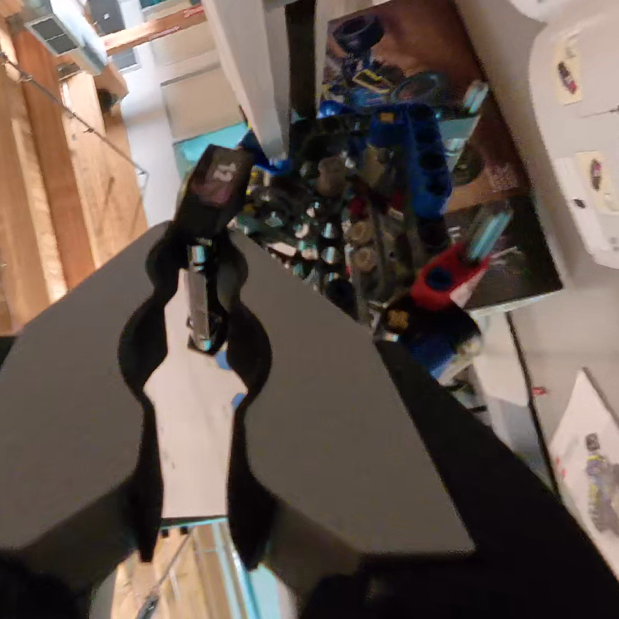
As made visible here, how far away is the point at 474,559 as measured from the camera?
0.070 meters

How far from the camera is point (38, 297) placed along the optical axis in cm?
447.7

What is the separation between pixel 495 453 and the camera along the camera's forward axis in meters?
0.084

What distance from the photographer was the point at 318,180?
0.478ft

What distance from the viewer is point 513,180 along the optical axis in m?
0.415

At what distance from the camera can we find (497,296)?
404 millimetres

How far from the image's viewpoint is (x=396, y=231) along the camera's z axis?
142 mm

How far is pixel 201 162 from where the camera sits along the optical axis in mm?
130
